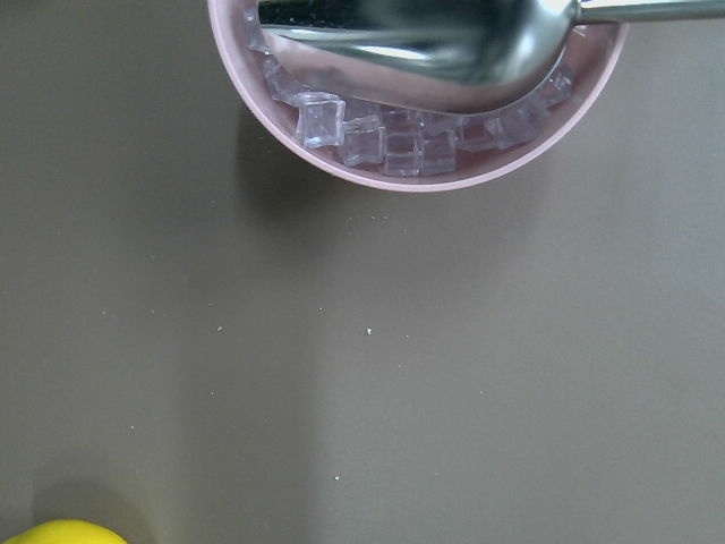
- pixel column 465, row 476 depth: 13.7 inches
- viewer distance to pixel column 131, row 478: 13.8 inches
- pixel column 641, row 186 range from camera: 13.5 inches
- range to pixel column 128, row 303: 13.7 inches
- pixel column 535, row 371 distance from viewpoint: 13.6 inches
